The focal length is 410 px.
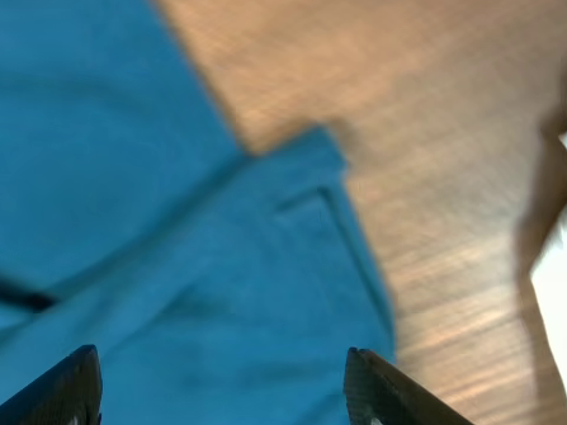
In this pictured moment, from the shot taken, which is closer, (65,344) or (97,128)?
(97,128)

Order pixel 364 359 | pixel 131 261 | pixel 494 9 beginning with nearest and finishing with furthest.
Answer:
1. pixel 364 359
2. pixel 494 9
3. pixel 131 261

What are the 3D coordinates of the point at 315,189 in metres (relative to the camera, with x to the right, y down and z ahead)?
(0.014, -0.011, 0.202)

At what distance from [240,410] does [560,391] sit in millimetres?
160

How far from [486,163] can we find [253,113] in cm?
10.9

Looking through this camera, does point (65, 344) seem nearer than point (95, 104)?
No

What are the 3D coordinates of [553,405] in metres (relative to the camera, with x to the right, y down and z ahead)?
(0.133, 0.096, 0.220)

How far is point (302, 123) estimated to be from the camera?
0.197 m

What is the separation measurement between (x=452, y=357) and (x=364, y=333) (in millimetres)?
45

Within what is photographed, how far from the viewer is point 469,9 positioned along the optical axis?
0.189 metres

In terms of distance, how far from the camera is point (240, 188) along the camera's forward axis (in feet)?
0.664

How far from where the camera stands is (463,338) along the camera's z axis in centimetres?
21.4

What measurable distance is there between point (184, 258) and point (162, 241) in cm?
1.4

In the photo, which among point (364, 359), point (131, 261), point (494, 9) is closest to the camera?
point (364, 359)

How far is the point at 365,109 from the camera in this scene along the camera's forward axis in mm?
196

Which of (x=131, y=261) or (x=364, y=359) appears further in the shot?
(x=131, y=261)

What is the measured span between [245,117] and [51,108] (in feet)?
0.328

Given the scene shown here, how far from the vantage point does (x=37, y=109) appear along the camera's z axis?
19.7 centimetres

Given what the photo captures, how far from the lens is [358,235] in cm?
20.6

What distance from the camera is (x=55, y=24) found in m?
0.190

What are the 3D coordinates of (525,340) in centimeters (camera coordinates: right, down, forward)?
(11.7, 6.2, 21.4)

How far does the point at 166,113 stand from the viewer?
0.197 m

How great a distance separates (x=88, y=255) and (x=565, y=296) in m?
0.228
